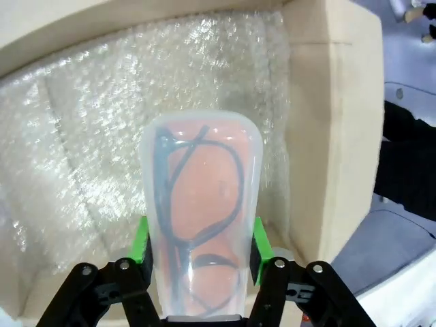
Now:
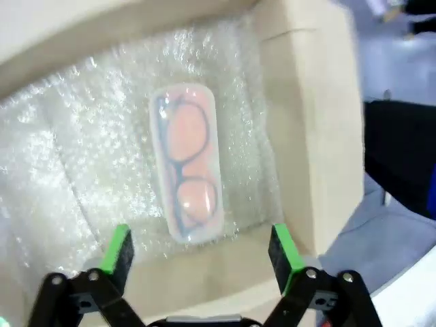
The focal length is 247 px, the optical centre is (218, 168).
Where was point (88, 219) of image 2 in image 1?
[89, 208]
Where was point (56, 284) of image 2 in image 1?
on the gripper
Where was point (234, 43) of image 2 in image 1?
[261, 37]
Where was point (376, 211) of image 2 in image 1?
[373, 208]
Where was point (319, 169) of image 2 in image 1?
[335, 186]
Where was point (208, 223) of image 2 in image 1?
hidden
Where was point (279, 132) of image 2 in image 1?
[299, 140]
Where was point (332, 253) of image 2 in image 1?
hidden
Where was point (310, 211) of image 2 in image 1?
[319, 224]
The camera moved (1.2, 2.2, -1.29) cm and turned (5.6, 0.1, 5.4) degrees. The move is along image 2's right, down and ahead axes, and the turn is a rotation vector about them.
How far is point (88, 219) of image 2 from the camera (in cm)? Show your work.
Same point in image 1: (89, 208)
Lens distortion: too large to triangulate
Depth by eye ≈ 24.6 cm
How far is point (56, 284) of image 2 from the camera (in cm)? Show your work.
Same point in image 1: it moves with the camera, so can't triangulate
Depth by eye ≈ 7.6 cm
